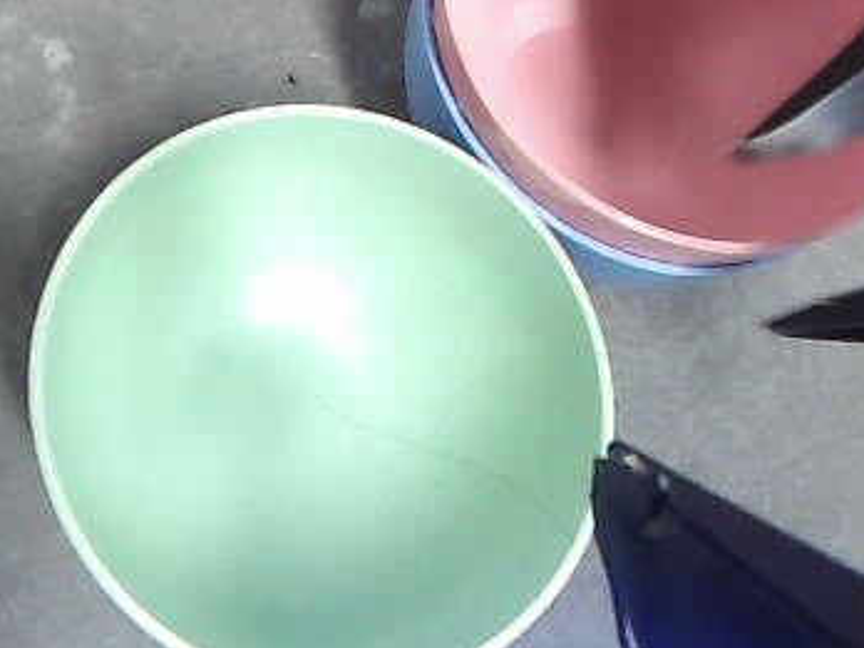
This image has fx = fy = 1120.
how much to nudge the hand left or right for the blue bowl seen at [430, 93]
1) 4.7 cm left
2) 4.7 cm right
2
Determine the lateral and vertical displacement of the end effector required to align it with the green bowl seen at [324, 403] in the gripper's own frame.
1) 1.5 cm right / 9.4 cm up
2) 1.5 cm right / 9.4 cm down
2
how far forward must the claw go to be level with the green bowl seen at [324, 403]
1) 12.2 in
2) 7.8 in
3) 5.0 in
2
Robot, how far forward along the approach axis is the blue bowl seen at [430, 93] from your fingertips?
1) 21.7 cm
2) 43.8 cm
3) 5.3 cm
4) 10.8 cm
1
